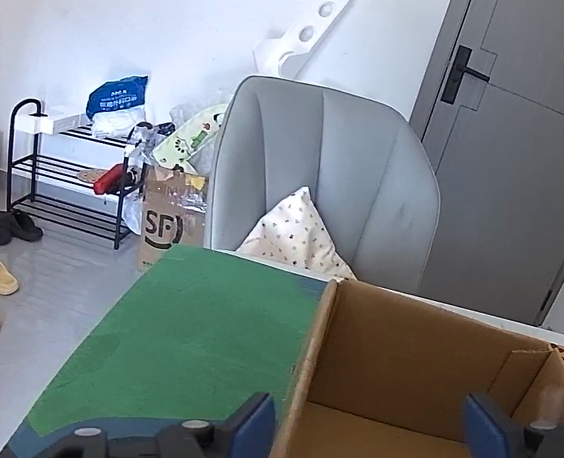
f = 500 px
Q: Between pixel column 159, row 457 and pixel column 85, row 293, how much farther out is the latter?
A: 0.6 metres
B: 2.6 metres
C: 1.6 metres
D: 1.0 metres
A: C
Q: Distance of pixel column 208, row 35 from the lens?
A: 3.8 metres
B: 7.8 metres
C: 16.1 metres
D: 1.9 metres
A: D
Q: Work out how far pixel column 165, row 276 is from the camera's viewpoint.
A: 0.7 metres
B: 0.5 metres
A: B
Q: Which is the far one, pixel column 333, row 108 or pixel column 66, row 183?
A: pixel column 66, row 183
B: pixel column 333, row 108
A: A
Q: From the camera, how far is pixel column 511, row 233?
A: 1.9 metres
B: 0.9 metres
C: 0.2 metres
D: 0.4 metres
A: A
